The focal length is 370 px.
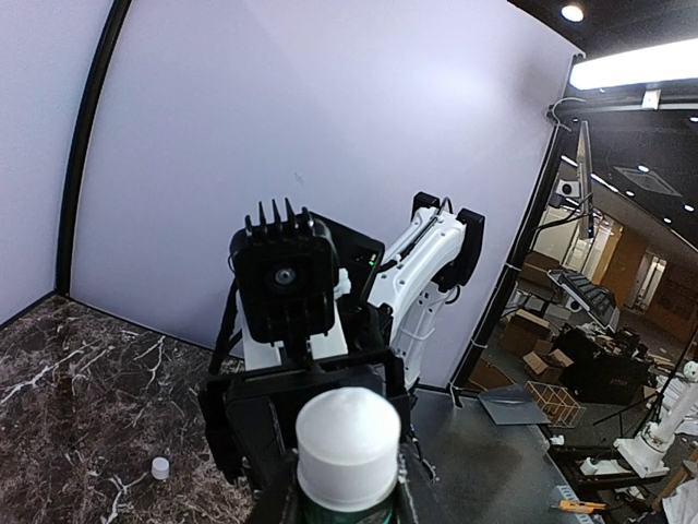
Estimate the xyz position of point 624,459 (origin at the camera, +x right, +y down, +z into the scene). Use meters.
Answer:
(0.767, 0.526, 0.709)

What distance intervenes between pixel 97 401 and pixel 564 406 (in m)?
2.978

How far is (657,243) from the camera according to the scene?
146.06 inches

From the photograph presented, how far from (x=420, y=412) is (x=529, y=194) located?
543 mm

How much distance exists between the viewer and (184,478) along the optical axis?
42.6cm

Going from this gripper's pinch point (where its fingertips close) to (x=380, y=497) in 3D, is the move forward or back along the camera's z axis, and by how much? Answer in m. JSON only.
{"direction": "back", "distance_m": 0.025}

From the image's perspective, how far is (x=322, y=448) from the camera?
6.4cm

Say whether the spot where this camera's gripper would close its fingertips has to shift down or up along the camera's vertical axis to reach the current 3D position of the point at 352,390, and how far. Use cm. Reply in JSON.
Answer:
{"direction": "up", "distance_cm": 2.9}

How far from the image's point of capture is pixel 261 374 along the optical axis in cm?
17.3

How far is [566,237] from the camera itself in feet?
12.142

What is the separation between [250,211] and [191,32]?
1.334ft

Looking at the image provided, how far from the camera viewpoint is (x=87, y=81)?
0.617 metres

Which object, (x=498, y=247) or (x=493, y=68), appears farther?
(x=498, y=247)

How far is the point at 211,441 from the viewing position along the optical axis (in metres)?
0.171

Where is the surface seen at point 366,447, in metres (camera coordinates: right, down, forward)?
(0.005, 0.034, 0.064)

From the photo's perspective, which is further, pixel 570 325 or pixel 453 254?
pixel 570 325

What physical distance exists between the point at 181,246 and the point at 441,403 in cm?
69.3

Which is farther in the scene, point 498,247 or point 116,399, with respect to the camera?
point 498,247

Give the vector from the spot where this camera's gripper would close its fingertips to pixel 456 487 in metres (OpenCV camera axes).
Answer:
(0.205, 0.344, 0.472)

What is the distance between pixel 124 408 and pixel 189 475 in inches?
6.33

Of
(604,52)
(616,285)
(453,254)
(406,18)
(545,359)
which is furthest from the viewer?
(616,285)

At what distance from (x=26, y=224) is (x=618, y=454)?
5.005 feet

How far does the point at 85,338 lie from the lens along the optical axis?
61.0 cm

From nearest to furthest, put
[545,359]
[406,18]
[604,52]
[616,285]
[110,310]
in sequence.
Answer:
[604,52] < [406,18] < [110,310] < [545,359] < [616,285]

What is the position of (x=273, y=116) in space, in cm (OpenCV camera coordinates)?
(-13.1, -29.0, 69.4)

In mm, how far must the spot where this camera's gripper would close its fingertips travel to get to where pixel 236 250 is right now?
77

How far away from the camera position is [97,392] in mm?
503
